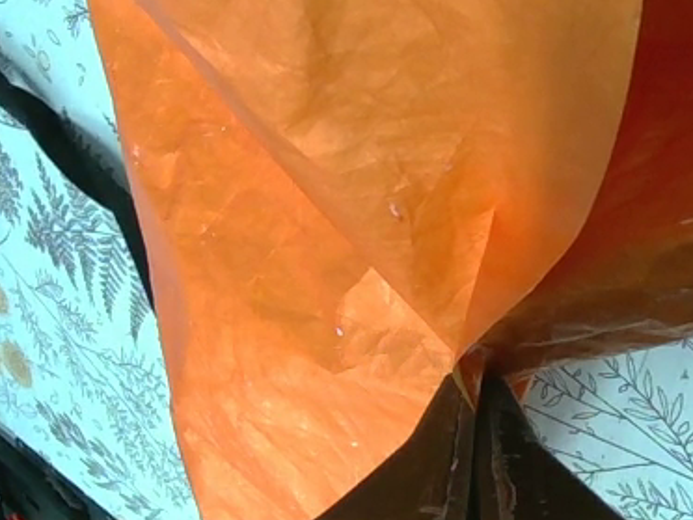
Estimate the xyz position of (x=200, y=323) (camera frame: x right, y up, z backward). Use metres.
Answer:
(-0.034, -0.015, -0.199)

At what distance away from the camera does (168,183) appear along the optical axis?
19.8 cm

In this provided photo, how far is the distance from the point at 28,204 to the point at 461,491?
339mm

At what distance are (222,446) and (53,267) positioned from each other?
0.707 feet

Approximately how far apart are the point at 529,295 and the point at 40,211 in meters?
0.30

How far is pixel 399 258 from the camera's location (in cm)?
14.1

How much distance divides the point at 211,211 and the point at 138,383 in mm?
205

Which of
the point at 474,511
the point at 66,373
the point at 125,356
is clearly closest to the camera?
the point at 474,511

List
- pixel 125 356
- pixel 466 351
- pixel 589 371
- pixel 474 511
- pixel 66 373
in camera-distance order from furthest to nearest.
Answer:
pixel 66 373 → pixel 125 356 → pixel 589 371 → pixel 466 351 → pixel 474 511

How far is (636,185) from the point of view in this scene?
0.446ft

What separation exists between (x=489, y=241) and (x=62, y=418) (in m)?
0.37

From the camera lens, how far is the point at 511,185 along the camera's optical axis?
13.1cm

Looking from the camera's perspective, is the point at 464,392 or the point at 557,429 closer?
the point at 464,392

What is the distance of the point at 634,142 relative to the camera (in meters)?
0.14

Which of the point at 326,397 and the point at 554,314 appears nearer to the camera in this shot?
the point at 554,314

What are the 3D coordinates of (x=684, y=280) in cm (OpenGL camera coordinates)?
(5.9, -0.3, -13.4)

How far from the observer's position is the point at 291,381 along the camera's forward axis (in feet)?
0.61

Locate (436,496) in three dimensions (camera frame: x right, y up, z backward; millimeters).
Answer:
(10, -26, -86)

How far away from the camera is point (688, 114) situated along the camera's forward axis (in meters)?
0.14

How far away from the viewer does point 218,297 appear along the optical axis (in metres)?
0.19

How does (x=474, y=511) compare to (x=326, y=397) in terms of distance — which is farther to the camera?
(x=326, y=397)

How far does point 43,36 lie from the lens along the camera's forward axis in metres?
0.33
